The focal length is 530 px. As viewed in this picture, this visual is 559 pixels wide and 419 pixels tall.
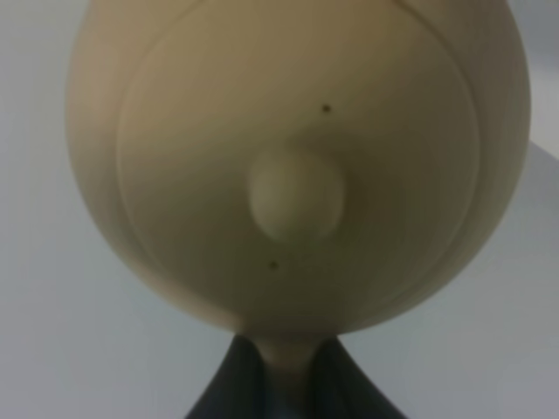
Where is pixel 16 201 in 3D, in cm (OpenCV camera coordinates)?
(-10.3, -0.5, 20.6)

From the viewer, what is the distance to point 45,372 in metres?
0.228

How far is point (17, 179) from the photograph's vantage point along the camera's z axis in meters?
0.204

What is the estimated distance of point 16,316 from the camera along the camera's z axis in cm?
22.0

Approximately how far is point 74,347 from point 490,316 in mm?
184

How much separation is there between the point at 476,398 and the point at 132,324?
163mm

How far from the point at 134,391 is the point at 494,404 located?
167 mm

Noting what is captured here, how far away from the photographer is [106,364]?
22.6 centimetres

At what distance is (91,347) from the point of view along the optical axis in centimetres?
22.4

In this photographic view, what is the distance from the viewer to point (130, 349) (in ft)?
0.740

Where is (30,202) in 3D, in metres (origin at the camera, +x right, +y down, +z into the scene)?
(-0.098, -0.004, 0.207)

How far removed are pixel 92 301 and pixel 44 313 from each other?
0.021 m

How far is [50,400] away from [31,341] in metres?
0.028

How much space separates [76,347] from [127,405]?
33 millimetres

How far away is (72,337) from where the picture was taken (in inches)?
8.78

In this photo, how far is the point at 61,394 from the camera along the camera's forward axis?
0.229 metres

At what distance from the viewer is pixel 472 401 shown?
25.4cm

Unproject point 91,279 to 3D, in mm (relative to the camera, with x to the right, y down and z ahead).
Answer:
(-79, 27, 218)
